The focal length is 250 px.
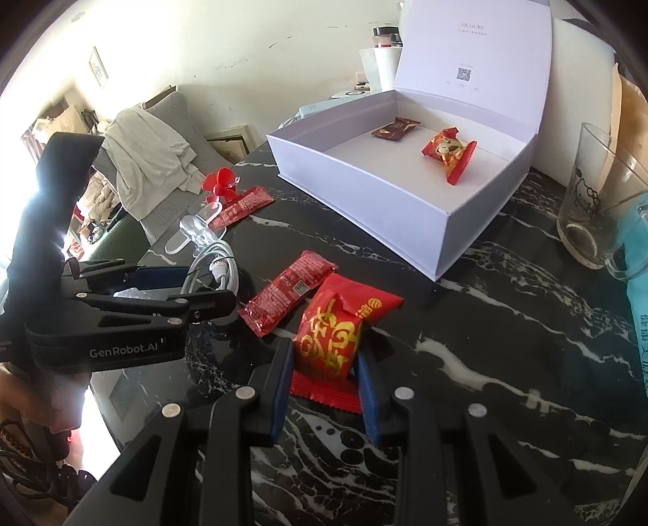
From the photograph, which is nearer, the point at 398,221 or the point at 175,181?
the point at 398,221

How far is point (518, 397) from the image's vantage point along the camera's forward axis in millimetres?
102

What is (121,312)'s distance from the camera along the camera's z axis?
0.096 meters

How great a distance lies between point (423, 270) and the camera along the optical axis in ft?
0.543

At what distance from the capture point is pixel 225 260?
18.5 cm

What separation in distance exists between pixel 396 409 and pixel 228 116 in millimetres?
1061

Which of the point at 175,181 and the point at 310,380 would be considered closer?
the point at 310,380

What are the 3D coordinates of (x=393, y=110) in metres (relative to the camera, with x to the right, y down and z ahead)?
(0.109, -0.260, 0.307)

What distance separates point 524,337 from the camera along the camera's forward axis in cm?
12.1

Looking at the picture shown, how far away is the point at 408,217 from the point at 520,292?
0.102 metres

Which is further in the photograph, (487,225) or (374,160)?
(374,160)

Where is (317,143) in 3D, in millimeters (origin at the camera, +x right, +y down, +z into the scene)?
(-6, -172, 282)

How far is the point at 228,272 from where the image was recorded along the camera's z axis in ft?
0.597

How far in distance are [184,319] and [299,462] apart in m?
0.100

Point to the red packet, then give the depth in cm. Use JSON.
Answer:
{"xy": [335, 328], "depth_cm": 11.4}

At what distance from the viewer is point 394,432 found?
6.6 cm

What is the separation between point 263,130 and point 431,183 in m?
0.783

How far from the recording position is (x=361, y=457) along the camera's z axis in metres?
0.110
